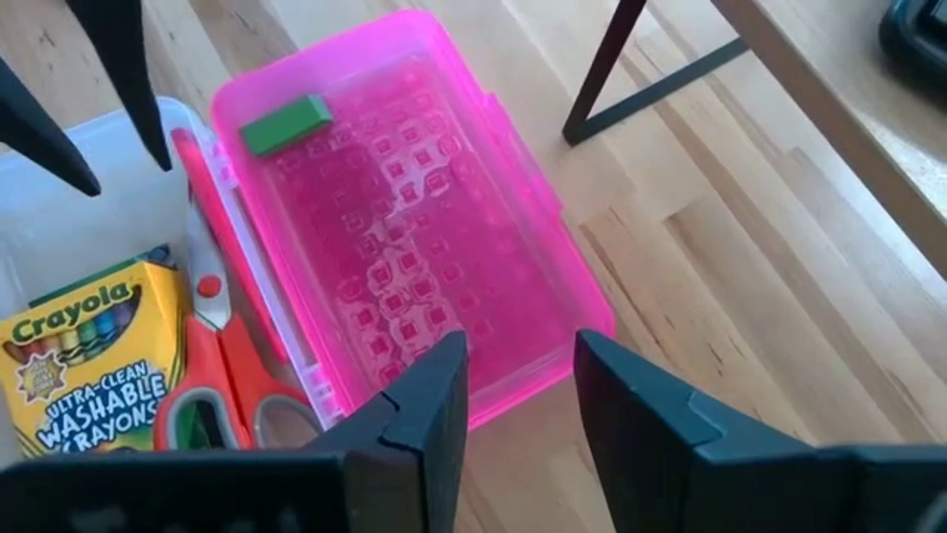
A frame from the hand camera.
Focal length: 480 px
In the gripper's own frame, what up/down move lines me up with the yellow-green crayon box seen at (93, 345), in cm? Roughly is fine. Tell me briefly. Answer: Move the gripper 5 centimeters down.
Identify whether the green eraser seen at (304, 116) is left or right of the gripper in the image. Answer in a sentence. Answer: To line up with the green eraser seen at (304, 116), the gripper must shift left.
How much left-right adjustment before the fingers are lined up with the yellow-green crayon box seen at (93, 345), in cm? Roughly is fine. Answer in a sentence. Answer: Taken left-right from the claw, the yellow-green crayon box seen at (93, 345) is located 18 centimeters left.
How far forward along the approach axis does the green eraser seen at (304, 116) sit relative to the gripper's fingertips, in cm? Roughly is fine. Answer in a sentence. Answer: The forward distance from the fingertips along the gripper's axis to the green eraser seen at (304, 116) is 19 centimeters.
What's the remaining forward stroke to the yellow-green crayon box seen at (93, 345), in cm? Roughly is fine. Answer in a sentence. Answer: The along-axis distance from the fingertips to the yellow-green crayon box seen at (93, 345) works out to 9 centimeters.
